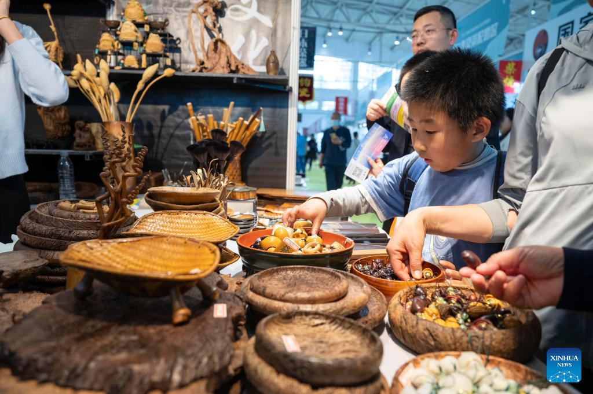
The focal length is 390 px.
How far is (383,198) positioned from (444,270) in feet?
2.19

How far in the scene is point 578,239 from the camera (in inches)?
36.9

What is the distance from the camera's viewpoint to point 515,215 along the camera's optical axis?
1.19 metres

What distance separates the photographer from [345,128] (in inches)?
316

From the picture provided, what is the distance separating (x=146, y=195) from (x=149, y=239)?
558mm

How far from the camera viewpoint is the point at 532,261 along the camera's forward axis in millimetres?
780

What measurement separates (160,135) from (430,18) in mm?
2362

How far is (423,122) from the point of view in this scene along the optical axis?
4.38 ft

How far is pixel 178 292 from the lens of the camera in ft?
2.27

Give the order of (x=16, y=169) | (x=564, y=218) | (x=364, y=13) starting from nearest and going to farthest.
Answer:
(x=564, y=218)
(x=16, y=169)
(x=364, y=13)

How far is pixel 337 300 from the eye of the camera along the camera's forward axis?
83 cm

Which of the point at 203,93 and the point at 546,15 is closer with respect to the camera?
the point at 203,93

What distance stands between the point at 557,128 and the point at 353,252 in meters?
0.75

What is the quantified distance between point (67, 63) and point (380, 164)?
9.02 ft

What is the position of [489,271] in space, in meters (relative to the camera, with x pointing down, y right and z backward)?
(0.16, 0.41, -0.82)

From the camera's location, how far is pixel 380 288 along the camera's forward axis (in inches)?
41.1

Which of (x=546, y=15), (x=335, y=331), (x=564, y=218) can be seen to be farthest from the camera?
(x=546, y=15)

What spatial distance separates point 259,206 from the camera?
2.89 m

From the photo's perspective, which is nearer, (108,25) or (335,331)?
(335,331)

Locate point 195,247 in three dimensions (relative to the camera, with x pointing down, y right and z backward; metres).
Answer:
(0.11, -0.22, -0.85)

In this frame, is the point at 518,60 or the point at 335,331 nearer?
the point at 335,331

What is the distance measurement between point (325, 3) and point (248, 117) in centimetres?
1191

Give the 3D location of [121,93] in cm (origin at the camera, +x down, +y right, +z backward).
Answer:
(-90, -151, -335)
